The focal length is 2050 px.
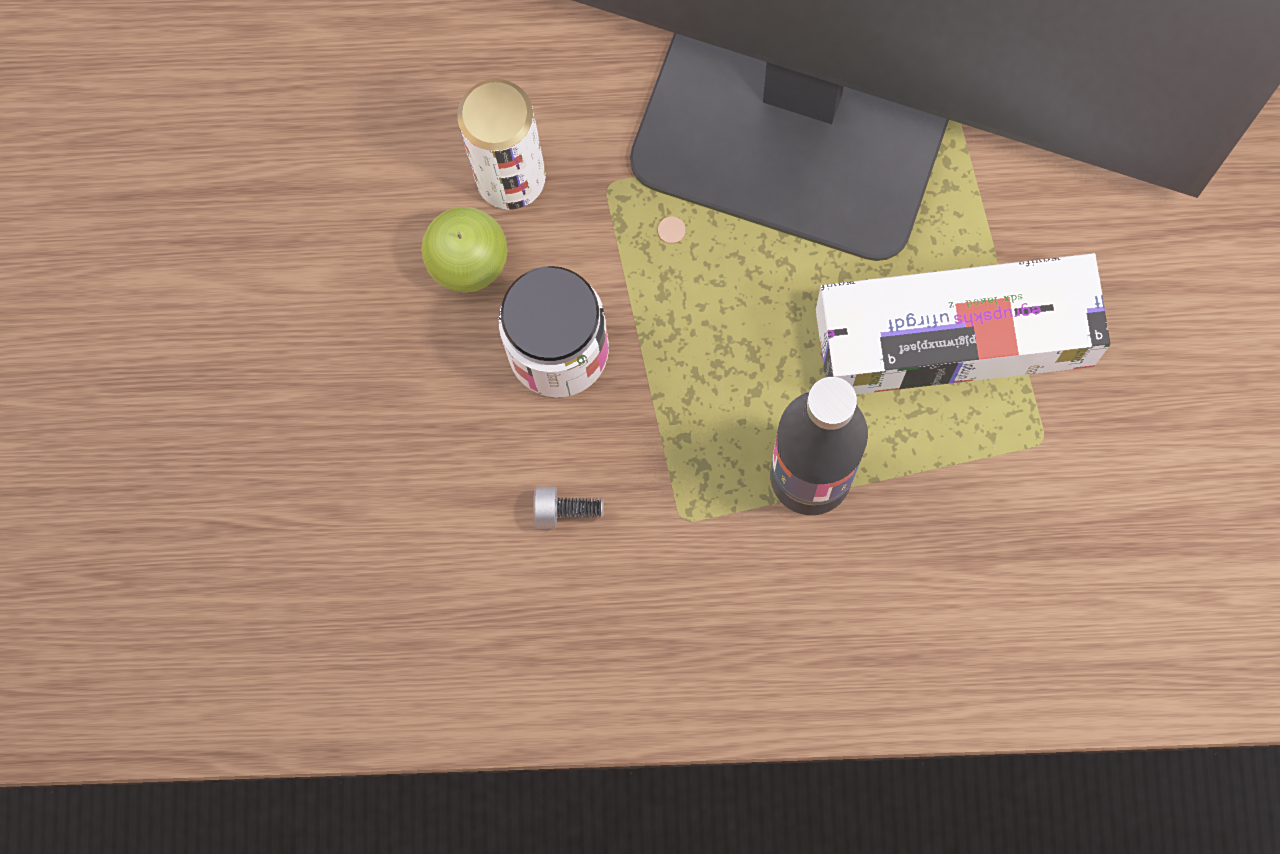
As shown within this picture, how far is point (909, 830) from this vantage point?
2159mm

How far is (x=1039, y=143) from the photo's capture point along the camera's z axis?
1429mm

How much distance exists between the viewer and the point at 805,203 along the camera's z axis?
1537 mm

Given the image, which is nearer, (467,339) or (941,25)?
(941,25)

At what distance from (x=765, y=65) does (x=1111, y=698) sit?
53.6cm

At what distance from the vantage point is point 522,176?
1.488m

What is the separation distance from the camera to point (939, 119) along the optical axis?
5.083 ft

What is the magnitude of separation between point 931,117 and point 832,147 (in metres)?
0.079

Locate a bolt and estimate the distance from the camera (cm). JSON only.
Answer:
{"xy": [561, 507], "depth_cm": 147.9}

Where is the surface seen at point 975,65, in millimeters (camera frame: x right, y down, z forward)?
(220, -237, 1344)

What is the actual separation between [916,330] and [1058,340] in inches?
3.95

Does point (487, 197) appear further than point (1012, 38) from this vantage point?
Yes

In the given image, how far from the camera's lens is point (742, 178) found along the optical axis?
5.060 feet

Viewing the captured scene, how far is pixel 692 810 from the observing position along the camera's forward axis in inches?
85.41

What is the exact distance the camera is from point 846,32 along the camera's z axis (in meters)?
1.363

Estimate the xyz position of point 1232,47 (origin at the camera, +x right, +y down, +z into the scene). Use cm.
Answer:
(34.7, -22.3, 120.2)

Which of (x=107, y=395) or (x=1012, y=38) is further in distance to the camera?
(x=107, y=395)

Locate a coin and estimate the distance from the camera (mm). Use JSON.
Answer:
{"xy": [671, 229], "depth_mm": 1543}

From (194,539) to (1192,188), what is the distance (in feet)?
2.472
